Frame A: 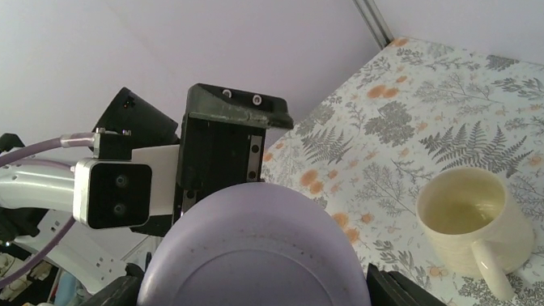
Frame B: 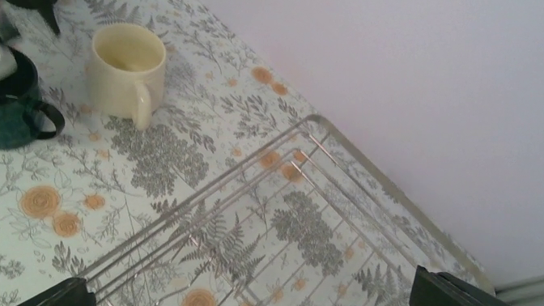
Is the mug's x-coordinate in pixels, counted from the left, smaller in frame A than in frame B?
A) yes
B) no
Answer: B
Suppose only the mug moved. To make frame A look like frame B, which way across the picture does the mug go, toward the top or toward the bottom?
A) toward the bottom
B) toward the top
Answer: B
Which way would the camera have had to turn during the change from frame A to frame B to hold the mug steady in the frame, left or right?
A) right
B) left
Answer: B
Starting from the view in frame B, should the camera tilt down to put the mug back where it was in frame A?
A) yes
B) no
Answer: B
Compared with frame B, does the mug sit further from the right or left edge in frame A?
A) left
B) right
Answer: A
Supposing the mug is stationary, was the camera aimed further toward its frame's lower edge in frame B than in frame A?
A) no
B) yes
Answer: B
